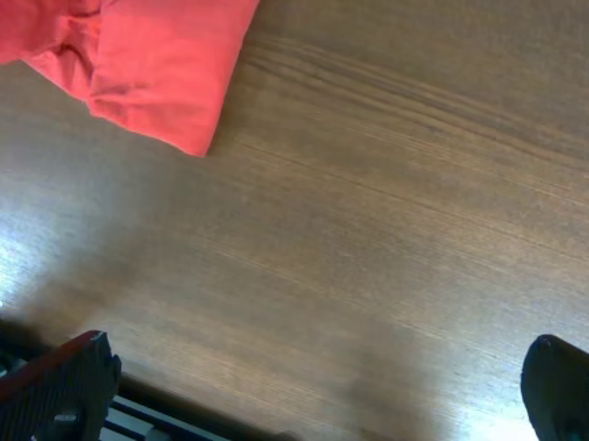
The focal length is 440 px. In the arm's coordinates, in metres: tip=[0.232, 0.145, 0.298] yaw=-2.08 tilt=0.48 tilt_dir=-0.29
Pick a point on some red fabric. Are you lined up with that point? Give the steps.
Red fabric: at (123, 21)
Where the gripper would land: (358, 248)
Offset right in the image ≈ -0.198 m
Offset up in the image ≈ 0.195 m
Image right, in the arm's axes = (cos(yaw), sin(yaw)) = (cos(-2.08), sin(-2.08)) = (-0.487, -0.873)
Image up, in the arm's axes = (-sin(yaw), cos(yaw)) = (0.873, -0.487)
Move = offset right × image right + offset up × image up = -0.198 × (-0.487, -0.873) + 0.195 × (0.873, -0.487) = (0.267, 0.078) m
New position = tip + move = (0.232, 0.145) + (0.267, 0.078) = (0.499, 0.223) m
Distance to move = √(0.267² + 0.078²) = 0.278 m
Lined up (within 0.02 m)? 0.278 ≥ 0.02, so no
